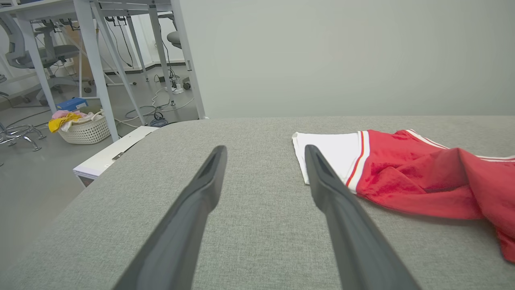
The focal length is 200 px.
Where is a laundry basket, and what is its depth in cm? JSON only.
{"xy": [88, 132], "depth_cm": 108.6}
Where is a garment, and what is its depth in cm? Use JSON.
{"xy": [424, 178], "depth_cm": 22.8}
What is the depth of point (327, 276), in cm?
17.6
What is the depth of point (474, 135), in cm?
33.4
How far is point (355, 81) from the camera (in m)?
0.62
